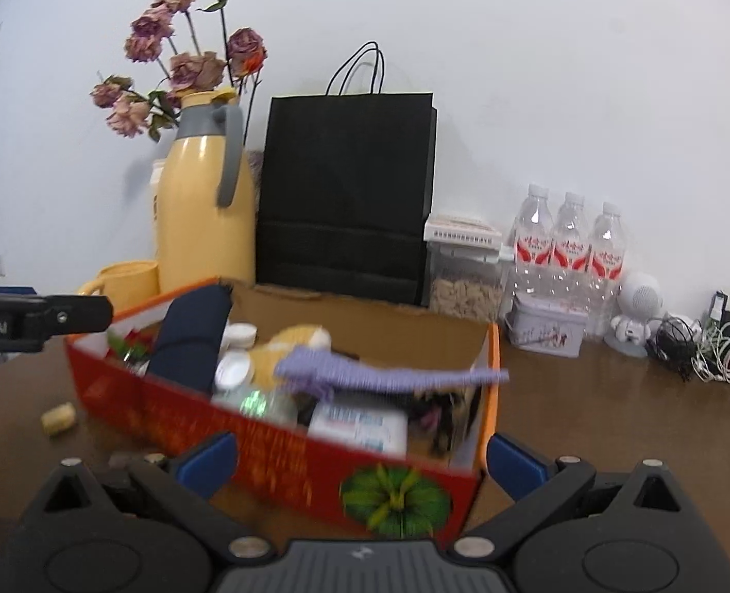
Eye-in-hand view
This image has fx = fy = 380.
**Question:** What's the depth to pixel (443, 335) in m? Answer in JSON.
**Answer:** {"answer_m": 0.378}

**Question:** From this vantage point, how far off is pixel (557, 513) in m? Answer in JSON.
**Answer:** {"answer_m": 0.062}

**Question:** What's the camera's distance to pixel (494, 269) in m? Answer in JSON.
**Answer:** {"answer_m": 0.480}

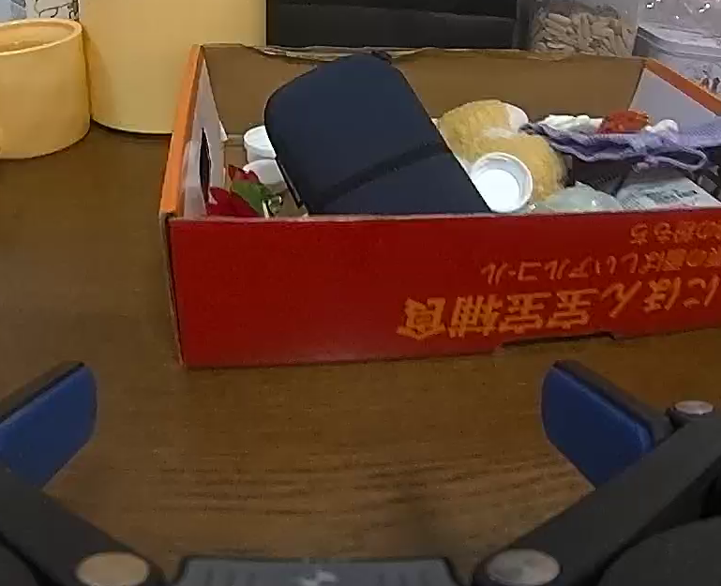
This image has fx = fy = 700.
**Question:** What's the depth to pixel (624, 479) in m? Answer in JSON.
**Answer:** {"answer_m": 0.080}

**Question:** From this vantage point, how far off is pixel (214, 387) in m? Answer in JSON.
**Answer:** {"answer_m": 0.273}

**Question:** What's the camera's distance to pixel (394, 301) in m? Answer in JSON.
**Answer:** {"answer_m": 0.273}

